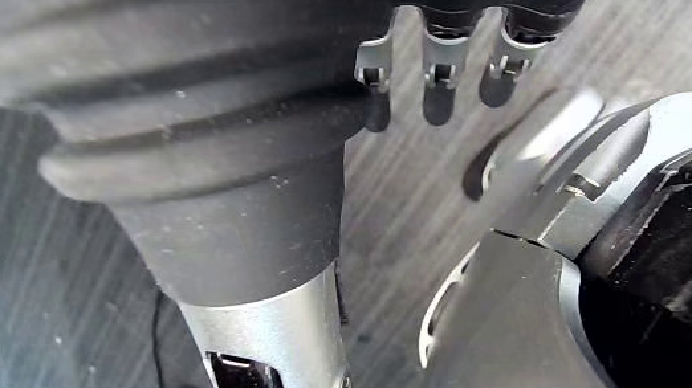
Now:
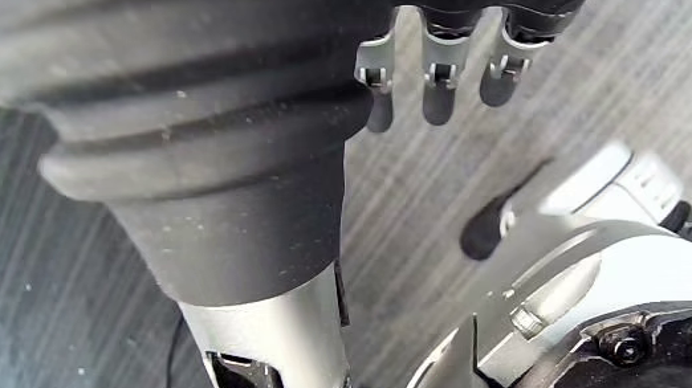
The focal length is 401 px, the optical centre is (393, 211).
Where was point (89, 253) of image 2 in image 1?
[59, 214]
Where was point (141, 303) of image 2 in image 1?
[120, 263]
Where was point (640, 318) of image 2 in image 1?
moved
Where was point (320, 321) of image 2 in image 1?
on the gripper
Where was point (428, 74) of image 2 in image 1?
on the gripper
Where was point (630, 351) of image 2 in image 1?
moved
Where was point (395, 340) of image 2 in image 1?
[394, 288]
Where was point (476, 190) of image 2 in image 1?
[477, 126]
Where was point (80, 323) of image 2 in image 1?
[54, 290]
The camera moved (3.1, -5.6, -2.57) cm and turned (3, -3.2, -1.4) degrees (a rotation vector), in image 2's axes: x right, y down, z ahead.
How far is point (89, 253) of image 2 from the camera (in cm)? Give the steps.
In image 1: (59, 214)
Lens distortion: small
Without the rotation = (59, 214) rotated by (-3, 3.2, 1.4) degrees = (95, 227)
Shift in y = 227 - 253 = -26 px
Pixels from centre = 227 - 211 = 16 px
Depth = (focal length * move down - pixels from centre * move ahead) / shift = (401 * (-5.6) - 16 * (-2.57)) / (-26) = (-2245.6 - (-41.12)) / (-26) = -2204.48 / (-26) = 84.8 cm
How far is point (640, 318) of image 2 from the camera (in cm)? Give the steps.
In image 1: it moved, so can't triangulate
Depth ≈ 8.8 cm
